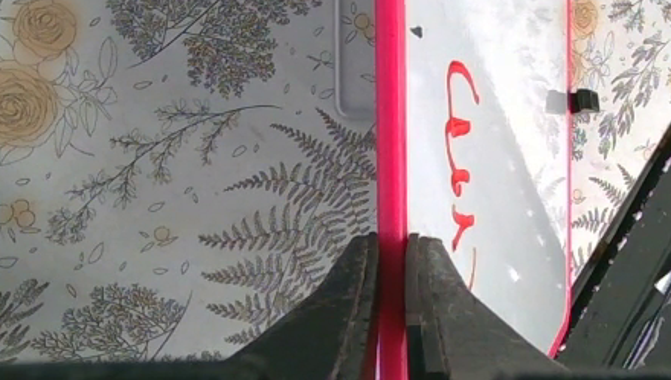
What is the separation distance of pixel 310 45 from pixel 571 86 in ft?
0.622

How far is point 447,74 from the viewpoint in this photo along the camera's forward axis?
174 mm

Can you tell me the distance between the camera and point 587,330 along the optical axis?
0.452 metres

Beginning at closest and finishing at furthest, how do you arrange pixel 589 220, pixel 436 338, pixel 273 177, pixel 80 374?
pixel 80 374, pixel 436 338, pixel 273 177, pixel 589 220

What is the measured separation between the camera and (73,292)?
33.9cm

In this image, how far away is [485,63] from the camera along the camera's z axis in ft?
0.707

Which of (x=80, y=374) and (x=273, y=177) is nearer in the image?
(x=80, y=374)

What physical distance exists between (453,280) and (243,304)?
0.271 m

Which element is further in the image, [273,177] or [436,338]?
[273,177]

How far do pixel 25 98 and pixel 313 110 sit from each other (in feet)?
0.469

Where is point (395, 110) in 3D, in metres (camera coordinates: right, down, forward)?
(0.013, -0.017, 0.141)

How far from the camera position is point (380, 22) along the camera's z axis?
0.140m

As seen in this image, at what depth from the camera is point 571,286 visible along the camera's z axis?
1.419 feet

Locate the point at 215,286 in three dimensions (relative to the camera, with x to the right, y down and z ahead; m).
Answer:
(-0.062, 0.051, 0.362)

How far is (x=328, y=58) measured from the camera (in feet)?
1.237

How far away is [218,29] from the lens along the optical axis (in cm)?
35.6

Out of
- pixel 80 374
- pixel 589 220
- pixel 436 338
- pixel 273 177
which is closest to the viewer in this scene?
pixel 80 374

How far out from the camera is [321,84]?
376 mm

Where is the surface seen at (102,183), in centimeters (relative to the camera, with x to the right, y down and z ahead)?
(-11.4, -0.3, 34.1)

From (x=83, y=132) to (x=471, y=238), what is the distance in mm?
217

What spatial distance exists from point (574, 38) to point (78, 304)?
347 mm

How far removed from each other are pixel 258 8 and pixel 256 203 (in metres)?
0.107
